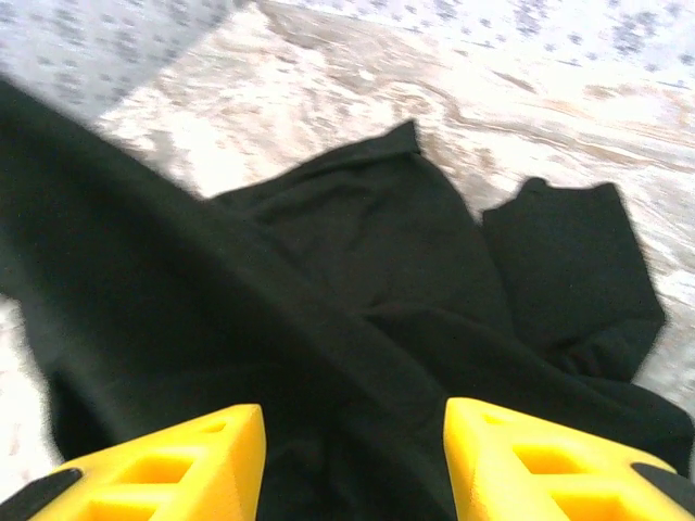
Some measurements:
[request] Tell me how far into the scene point [226, 104] sits, measured from the camera. Measure in centimetres.
[reply] 59.3
[request] Which is closer to the camera if you compare point [667, 474] and point [346, 176]?
[reply] point [667, 474]
[request] the depth at point [391, 141]? Measure in centimetres.
[reply] 45.2
[request] Is the separation between point [124, 46] and the camera under 30 centimetres? Return a boolean.
[reply] False
